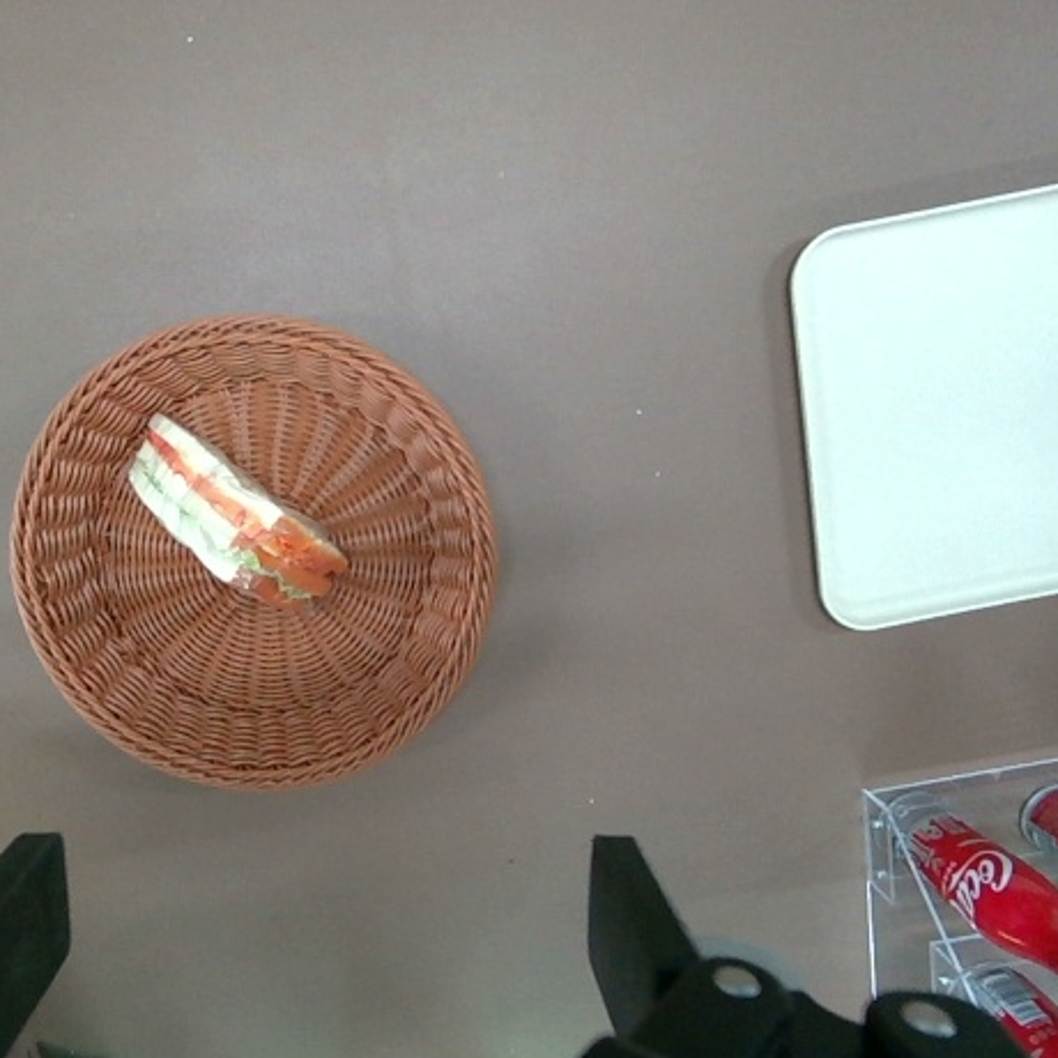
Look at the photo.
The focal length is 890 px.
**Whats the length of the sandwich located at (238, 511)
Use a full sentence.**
From one end to the other, the sandwich located at (238, 511) is roughly 14.6 centimetres.

